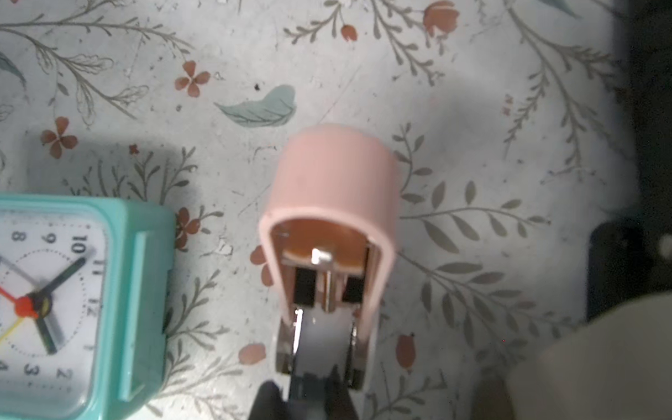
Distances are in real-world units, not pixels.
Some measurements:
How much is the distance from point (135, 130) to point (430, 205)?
~10.6 cm

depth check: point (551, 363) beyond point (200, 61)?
no

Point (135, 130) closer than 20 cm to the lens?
yes

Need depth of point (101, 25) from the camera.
~13.1 cm

